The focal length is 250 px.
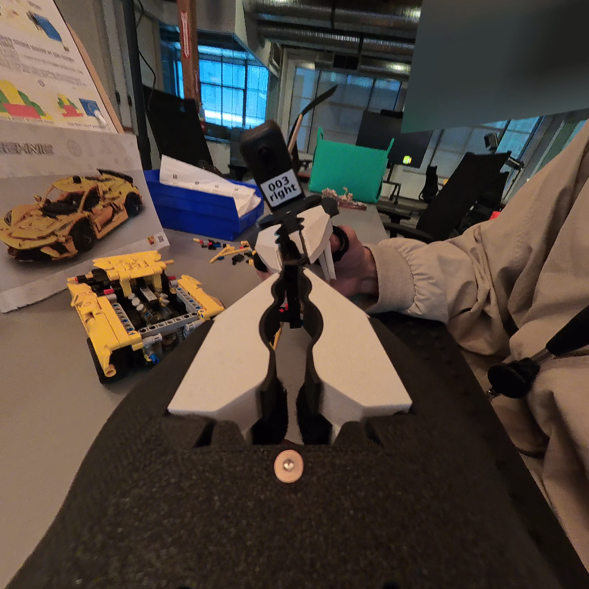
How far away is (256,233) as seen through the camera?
245mm

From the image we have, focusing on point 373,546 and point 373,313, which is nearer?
point 373,546

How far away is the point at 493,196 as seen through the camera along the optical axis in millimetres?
2762

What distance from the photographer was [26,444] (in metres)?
0.179

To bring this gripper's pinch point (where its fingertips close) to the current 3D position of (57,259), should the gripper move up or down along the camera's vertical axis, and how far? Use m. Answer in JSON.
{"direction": "up", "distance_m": 0.031}

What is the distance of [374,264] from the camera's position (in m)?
0.322

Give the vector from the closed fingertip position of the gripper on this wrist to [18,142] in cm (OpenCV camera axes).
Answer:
(-30.5, -15.3, 12.0)

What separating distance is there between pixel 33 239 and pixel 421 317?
50.3cm

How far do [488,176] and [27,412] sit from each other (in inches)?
55.31

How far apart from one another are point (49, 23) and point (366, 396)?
0.635 metres

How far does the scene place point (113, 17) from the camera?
3.650 m

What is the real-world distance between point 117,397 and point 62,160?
0.316 meters

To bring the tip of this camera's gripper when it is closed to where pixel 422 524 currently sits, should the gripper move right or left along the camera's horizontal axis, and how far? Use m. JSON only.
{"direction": "right", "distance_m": 0.022}

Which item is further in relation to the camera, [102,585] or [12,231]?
[12,231]

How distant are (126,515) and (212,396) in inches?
1.08

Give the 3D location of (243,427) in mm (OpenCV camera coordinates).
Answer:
(-15, 39, 72)

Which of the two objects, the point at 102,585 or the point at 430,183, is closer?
the point at 102,585

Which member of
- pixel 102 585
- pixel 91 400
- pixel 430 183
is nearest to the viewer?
pixel 102 585

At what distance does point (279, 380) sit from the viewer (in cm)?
25.8

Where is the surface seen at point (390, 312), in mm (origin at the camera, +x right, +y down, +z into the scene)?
(143, 26, 368)

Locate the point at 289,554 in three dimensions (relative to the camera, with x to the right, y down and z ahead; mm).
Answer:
(-1, 41, 39)

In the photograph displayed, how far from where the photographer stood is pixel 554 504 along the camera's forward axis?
7.76 inches

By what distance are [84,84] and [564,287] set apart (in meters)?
0.703

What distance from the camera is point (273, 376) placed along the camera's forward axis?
75 millimetres

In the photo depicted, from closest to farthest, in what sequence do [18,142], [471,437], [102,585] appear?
[102,585] < [471,437] < [18,142]

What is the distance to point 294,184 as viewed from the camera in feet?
0.902

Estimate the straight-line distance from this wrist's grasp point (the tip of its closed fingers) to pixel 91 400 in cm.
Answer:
21.3
